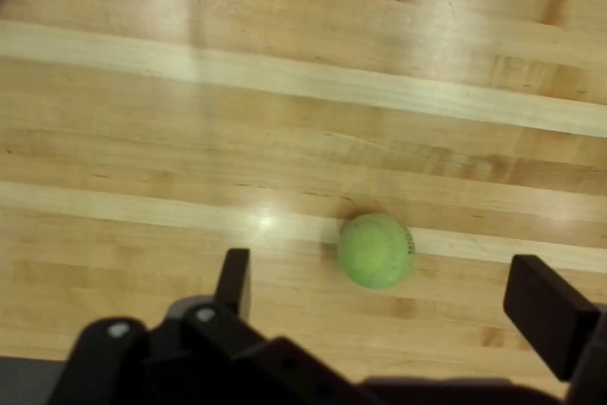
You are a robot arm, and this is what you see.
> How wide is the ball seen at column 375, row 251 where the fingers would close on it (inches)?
approx. 2.5 in
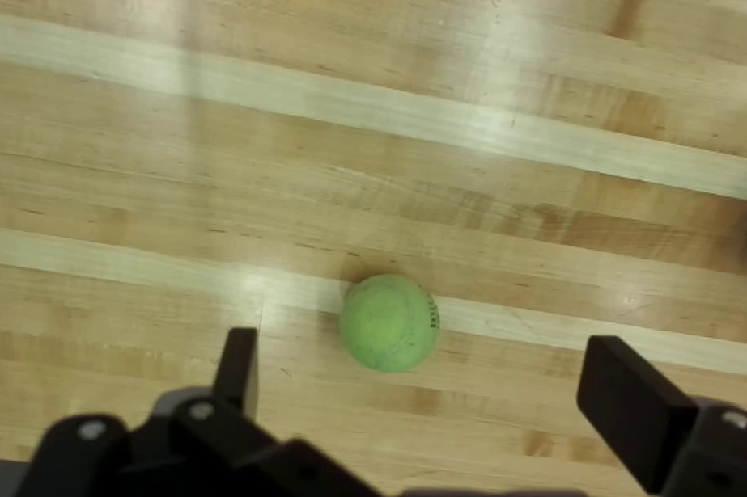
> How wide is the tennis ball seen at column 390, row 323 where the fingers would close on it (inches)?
approx. 2.5 in
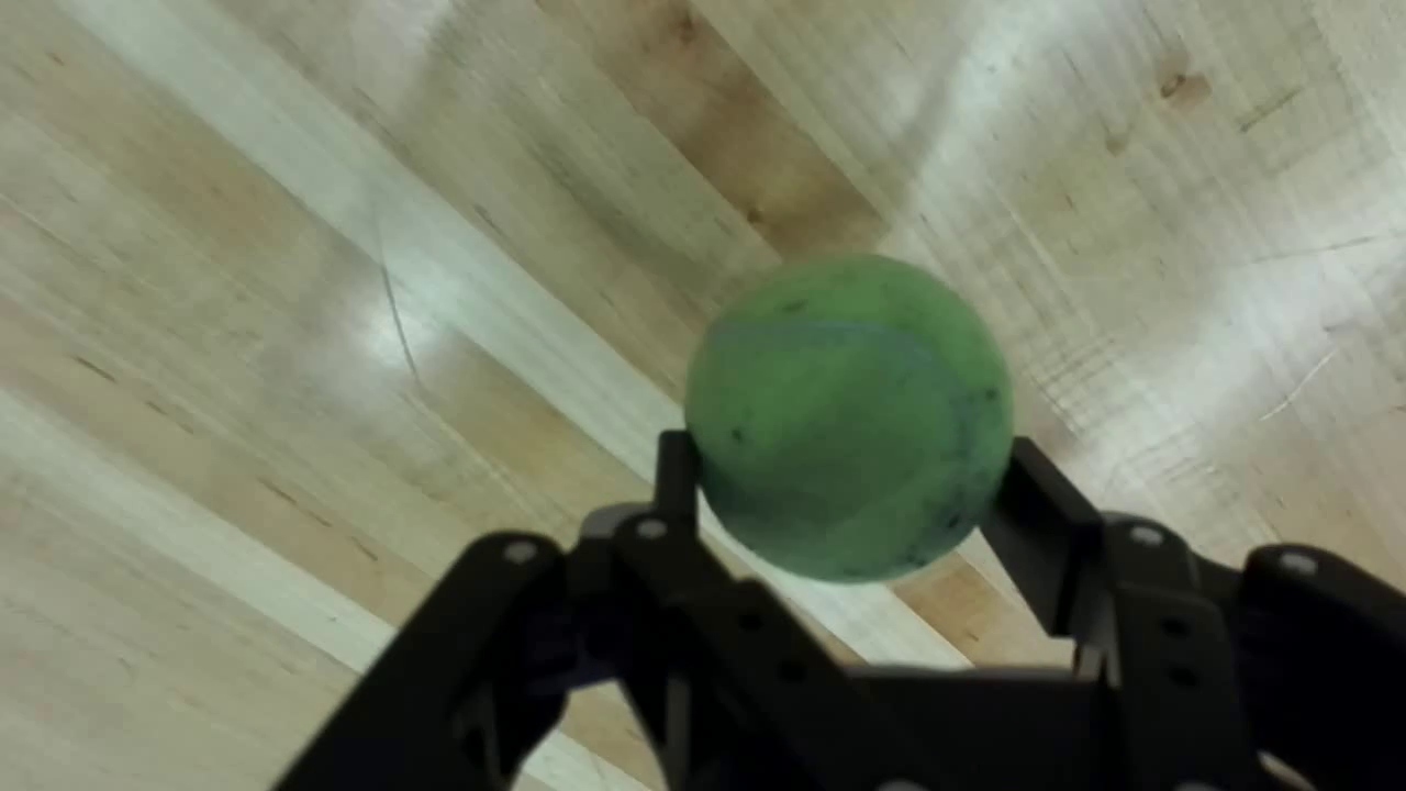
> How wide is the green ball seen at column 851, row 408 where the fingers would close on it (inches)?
approx. 2.3 in
